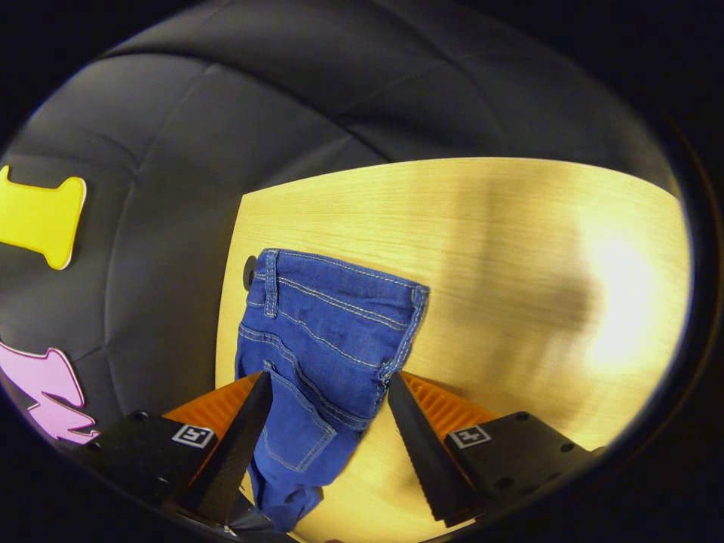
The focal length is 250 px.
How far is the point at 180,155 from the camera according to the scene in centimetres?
26.2

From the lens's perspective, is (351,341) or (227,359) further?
(227,359)

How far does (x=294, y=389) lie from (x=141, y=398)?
0.405 metres

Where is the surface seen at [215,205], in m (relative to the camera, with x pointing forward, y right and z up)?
(0.351, -0.252, 0.136)

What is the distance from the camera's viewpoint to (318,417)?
15.0 cm

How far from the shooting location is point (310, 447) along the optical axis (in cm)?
14.2

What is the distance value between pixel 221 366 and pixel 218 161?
0.453 meters

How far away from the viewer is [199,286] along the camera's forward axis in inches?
14.27

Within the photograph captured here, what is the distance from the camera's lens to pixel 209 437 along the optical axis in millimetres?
53

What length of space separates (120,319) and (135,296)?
0.181ft

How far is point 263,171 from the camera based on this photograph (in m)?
0.400

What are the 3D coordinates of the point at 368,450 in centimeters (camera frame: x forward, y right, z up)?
(12.8, 1.2, -14.4)

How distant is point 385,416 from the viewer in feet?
0.423

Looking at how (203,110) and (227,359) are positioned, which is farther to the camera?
(227,359)

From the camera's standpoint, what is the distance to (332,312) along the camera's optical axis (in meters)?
0.159

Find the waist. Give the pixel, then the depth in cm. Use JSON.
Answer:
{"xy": [335, 290], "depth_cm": 16.0}

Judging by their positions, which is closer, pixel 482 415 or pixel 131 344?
pixel 482 415

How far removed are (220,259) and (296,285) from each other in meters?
0.302
